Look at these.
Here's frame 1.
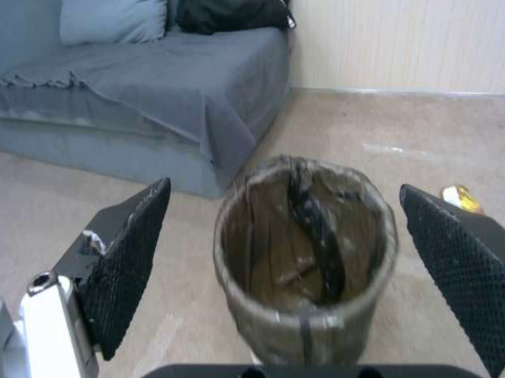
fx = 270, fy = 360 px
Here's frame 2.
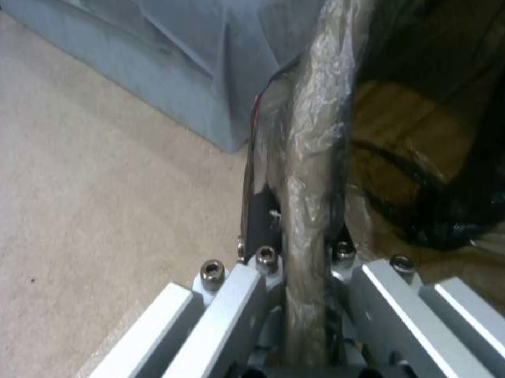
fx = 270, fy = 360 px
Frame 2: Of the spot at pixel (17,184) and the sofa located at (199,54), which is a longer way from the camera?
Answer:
The spot at pixel (17,184)
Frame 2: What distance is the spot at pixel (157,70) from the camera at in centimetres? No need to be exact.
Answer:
~68 cm
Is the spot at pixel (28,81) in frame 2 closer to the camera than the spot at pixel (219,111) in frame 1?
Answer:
Nope
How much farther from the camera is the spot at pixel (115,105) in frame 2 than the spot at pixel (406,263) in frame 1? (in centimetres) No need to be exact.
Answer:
20 cm
